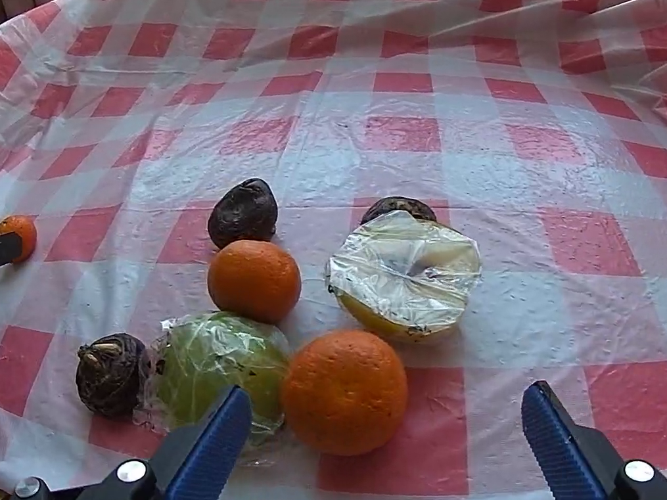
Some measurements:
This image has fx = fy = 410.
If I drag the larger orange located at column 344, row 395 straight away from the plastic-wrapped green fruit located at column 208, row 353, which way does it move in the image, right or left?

right

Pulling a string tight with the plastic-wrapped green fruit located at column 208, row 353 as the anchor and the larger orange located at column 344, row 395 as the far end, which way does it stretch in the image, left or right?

right

